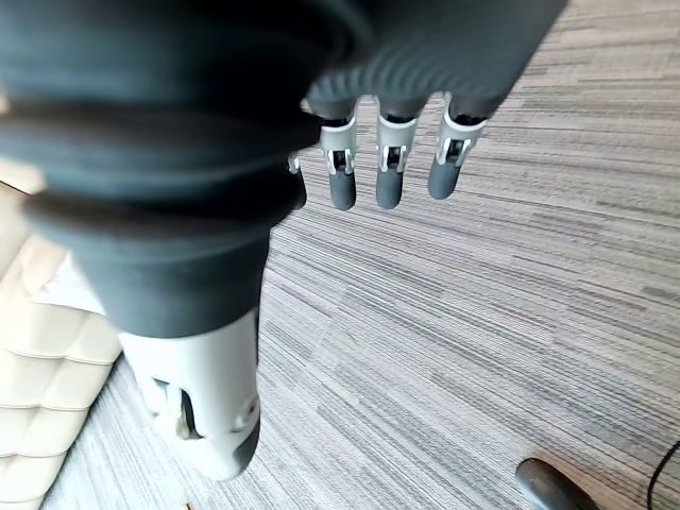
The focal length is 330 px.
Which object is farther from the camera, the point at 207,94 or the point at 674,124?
the point at 674,124

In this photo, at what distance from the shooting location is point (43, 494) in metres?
1.288

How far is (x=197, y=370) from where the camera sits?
6.3 centimetres

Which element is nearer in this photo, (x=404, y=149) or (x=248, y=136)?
(x=248, y=136)

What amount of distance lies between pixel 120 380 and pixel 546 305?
1.448 meters

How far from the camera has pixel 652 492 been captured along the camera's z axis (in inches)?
17.82

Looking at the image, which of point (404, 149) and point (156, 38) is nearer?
point (156, 38)

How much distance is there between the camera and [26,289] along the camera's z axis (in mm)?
1186

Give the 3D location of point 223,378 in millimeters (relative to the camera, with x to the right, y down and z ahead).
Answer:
(-20, 22, 67)

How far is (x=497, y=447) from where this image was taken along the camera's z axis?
0.572 metres

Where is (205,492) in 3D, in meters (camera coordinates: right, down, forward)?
(-0.317, 0.590, 0.888)

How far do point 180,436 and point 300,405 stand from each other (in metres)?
0.803

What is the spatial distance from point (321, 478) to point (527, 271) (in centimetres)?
60.3

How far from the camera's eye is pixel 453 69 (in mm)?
77

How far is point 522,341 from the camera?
1.988ft

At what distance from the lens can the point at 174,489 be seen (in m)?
0.952

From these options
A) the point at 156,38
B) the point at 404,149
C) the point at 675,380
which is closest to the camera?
the point at 156,38

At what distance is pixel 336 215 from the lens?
0.991 meters

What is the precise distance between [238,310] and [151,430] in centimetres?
129.1

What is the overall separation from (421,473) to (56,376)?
1.270 metres

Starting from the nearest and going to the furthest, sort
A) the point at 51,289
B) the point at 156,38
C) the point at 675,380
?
the point at 156,38
the point at 675,380
the point at 51,289

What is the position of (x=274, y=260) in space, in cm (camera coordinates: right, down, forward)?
(-16.3, -2.9, 107.4)
